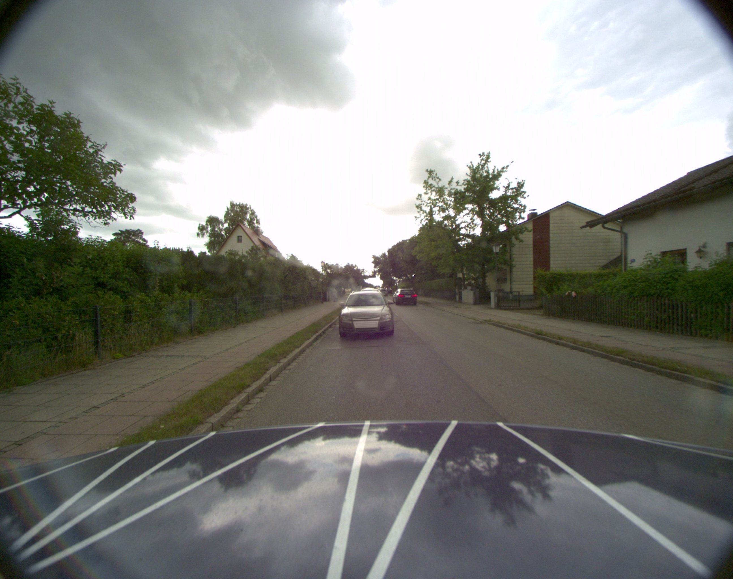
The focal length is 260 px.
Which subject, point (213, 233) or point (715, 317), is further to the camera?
point (213, 233)

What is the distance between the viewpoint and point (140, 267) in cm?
745

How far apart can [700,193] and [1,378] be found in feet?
59.3

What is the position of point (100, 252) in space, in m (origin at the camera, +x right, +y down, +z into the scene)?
(-6.95, -1.03, 6.70)

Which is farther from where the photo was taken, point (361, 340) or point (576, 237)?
point (576, 237)

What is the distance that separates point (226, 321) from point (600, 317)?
13.0 metres

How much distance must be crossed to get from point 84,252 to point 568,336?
44.6 feet

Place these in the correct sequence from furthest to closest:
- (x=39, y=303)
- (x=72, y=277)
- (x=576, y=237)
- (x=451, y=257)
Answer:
(x=576, y=237) > (x=451, y=257) > (x=72, y=277) > (x=39, y=303)

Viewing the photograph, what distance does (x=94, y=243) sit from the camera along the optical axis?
22.4 feet

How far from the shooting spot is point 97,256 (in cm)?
663

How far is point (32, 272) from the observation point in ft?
17.0

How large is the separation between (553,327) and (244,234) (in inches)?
1259

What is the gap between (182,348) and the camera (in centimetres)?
668

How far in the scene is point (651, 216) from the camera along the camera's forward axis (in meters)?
11.5

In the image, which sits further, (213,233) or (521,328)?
(213,233)

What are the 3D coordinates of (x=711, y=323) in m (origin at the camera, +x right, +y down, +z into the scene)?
(8.03, 0.73, 6.02)

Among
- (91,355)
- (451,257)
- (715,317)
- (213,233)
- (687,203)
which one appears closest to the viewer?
(91,355)

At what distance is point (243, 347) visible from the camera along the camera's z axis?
6.99 meters

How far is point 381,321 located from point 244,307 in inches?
249

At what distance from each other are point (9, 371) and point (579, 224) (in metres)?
31.2

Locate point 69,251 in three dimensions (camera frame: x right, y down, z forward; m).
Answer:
(-7.02, -0.97, 6.06)

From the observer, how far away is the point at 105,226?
4.49 metres

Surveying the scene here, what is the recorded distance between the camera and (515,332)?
8651mm
